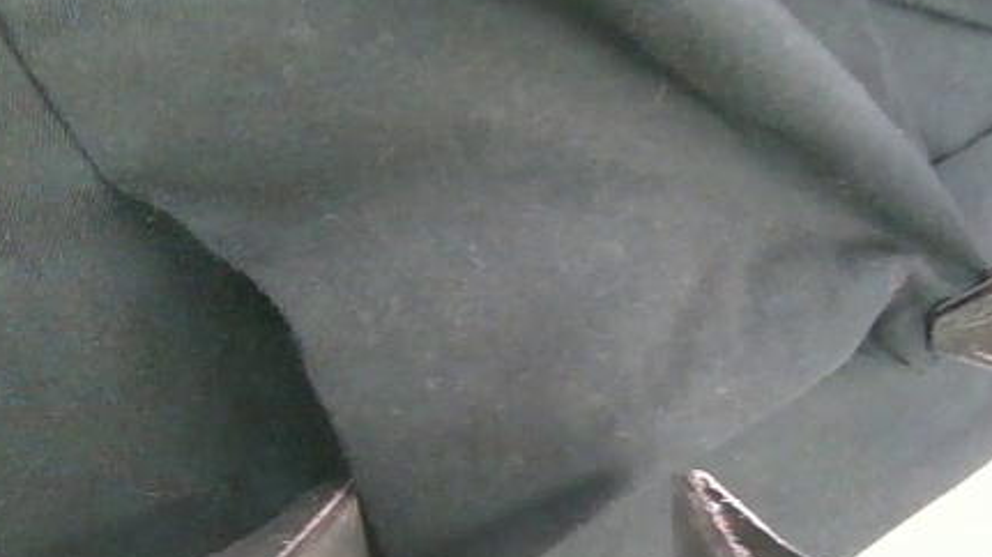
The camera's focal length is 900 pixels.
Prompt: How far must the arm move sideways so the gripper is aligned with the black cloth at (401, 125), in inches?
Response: 0.8 in left or so.

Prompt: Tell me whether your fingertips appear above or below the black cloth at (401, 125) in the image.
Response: The fingertips appear below the black cloth at (401, 125) in the image.

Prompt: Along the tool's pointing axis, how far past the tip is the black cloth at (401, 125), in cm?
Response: Around 5.0 cm to go.

